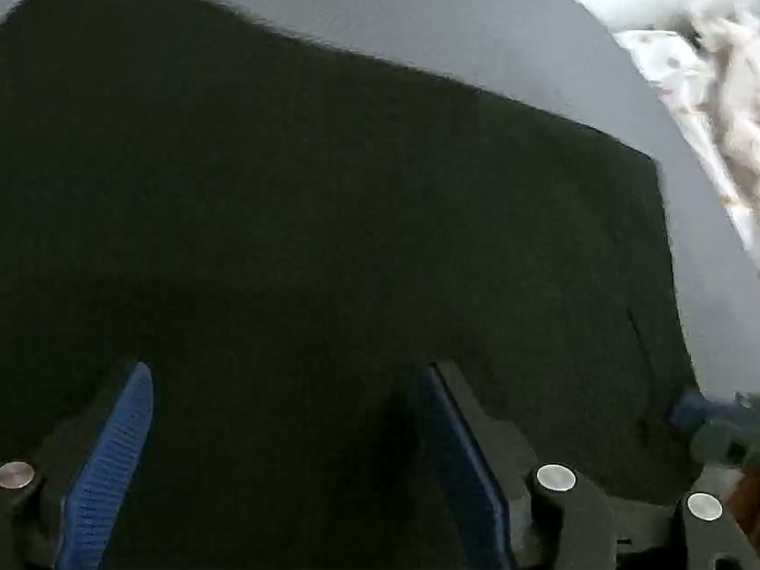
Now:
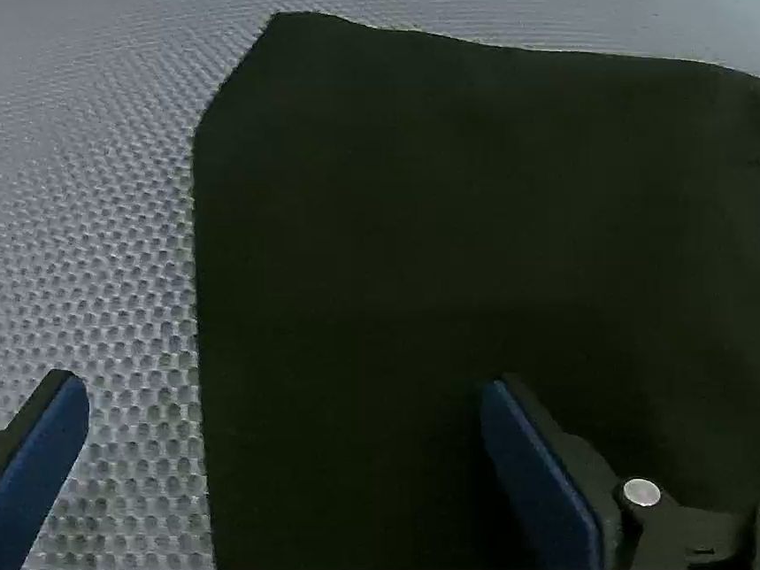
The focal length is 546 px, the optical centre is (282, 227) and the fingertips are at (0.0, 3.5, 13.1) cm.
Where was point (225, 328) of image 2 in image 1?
out of view
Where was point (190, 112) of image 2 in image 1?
out of view
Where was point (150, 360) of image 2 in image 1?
out of view
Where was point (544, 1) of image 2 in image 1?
[344, 2]
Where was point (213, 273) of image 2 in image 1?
out of view
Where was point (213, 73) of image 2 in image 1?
out of view
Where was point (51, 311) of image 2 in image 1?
out of view
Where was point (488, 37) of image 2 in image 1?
[288, 23]
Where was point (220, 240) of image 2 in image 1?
out of view
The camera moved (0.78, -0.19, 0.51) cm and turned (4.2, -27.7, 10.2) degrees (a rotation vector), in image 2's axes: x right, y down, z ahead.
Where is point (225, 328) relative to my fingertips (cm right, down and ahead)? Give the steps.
Match in image 1: out of view, so can't triangulate
Depth by eye ~ 14.6 cm
Right of the camera = (x - centre x) * depth / focal length = (225 - 282) * 14.6 / 546 = -1.5 cm
Down from the camera = (y - centre y) * depth / focal length = (328 - 227) * 14.6 / 546 = 2.7 cm
From the fingertips = (right, down, depth) - fingertips = (-1.5, 2.7, 14.6) - (0.0, 3.5, 13.1) = (-1.5, -0.8, 1.5) cm
Is that point where the fingertips would close? no
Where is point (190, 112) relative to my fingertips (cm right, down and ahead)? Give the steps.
Match in image 1: out of view, so can't triangulate
Depth by eye ~ 22.1 cm
Right of the camera = (x - centre x) * depth / focal length = (190 - 282) * 22.1 / 546 = -3.7 cm
Down from the camera = (y - centre y) * depth / focal length = (112 - 227) * 22.1 / 546 = -4.7 cm
From the fingertips = (right, down, depth) - fingertips = (-3.7, -4.7, 22.1) - (0.0, 3.5, 13.1) = (-3.7, -8.2, 9.0) cm
Is that point where the fingertips would close? no
